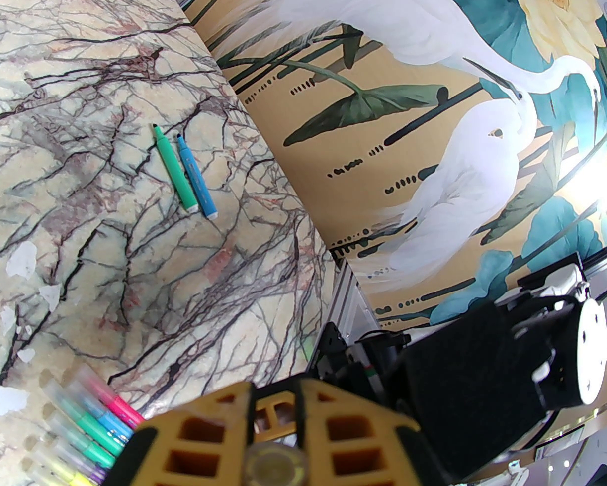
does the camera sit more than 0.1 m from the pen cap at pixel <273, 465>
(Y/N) N
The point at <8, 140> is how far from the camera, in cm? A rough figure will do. About 19 cm
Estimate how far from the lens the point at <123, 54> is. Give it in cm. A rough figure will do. About 35 cm
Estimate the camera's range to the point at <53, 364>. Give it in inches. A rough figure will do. About 7 in
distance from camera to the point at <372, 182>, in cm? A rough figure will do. About 68 cm
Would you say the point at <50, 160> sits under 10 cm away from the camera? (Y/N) N
